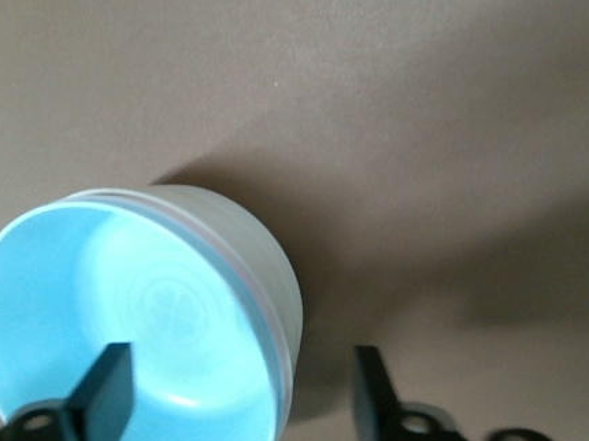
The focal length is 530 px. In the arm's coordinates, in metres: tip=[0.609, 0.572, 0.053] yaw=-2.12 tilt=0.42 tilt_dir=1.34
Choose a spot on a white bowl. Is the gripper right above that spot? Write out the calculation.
White bowl: pixel (251, 236)
Where the gripper would land: (298, 303)
Gap right in the picture ≈ -0.012 m
Gap up in the picture ≈ 0.031 m
Picture right, in the arm's axes = (cos(yaw), sin(yaw)) = (cos(-2.12), sin(-2.12)) = (-0.522, -0.853)
Picture up, in the arm's axes = (-sin(yaw), cos(yaw)) = (0.853, -0.522)
Move = gap right * picture right + gap up * picture up = -0.012 * (-0.522, -0.853) + 0.031 * (0.853, -0.522) = (0.033, -0.006) m
Goal = tip + move = (0.609, 0.572) + (0.033, -0.006) = (0.642, 0.566) m
Distance to move = sqrt(0.033^2 + (-0.006)^2) = 0.034 m
Lined up (within 0.02 m)? 0.034 >= 0.02, so no
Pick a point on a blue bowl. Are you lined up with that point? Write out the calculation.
Blue bowl: pixel (141, 297)
Where the gripper would land: (298, 303)
Gap right in the picture ≈ -0.060 m
Gap up in the picture ≈ 0.000 m
Picture right, in the arm's axes = (cos(yaw), sin(yaw)) = (cos(-2.12), sin(-2.12)) = (-0.522, -0.853)
Picture up, in the arm's axes = (-sin(yaw), cos(yaw)) = (0.853, -0.522)
Move = gap right * picture right + gap up * picture up = -0.060 * (-0.522, -0.853) + 0.000 * (0.853, -0.522) = (0.031, 0.051) m
Goal = tip + move = (0.609, 0.572) + (0.031, 0.051) = (0.640, 0.623) m
Distance to move = sqrt(0.031^2 + 0.051^2) = 0.060 m
Lined up (within 0.02 m)? 0.060 >= 0.02, so no
